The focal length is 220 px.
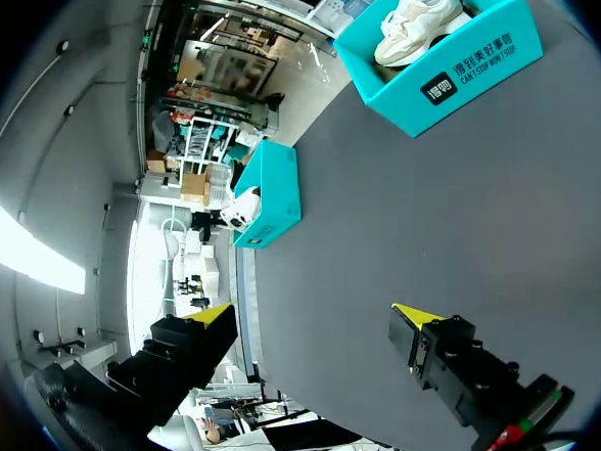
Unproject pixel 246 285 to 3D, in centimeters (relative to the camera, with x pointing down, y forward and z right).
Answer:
(40.3, 137.5, -36.4)

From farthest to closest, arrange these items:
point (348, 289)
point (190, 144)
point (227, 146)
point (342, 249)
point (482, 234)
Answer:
1. point (227, 146)
2. point (190, 144)
3. point (342, 249)
4. point (348, 289)
5. point (482, 234)

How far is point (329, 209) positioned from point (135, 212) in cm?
528.5

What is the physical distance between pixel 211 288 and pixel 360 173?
204.0 centimetres

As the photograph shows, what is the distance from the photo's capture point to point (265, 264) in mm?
928

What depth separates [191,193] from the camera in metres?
2.636

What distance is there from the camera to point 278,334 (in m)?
0.764

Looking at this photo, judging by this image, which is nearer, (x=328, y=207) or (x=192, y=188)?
(x=328, y=207)

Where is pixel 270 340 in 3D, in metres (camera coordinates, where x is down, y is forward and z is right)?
(0.494, 0.831, -0.137)

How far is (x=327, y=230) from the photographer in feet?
1.873

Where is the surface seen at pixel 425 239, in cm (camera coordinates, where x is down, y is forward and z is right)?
(2.4, 32.3, 21.4)

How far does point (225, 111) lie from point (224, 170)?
92.6 cm

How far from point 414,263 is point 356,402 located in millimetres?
379

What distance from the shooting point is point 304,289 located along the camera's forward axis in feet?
2.100

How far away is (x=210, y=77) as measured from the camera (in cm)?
389.3

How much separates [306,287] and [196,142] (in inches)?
145.29

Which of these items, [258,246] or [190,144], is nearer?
[258,246]

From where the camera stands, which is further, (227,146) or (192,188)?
(227,146)

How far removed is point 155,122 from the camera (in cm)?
246.8

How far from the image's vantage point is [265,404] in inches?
68.48

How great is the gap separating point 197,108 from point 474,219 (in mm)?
3475

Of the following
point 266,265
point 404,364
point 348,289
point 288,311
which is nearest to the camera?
point 404,364

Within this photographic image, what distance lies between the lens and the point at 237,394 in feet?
5.578
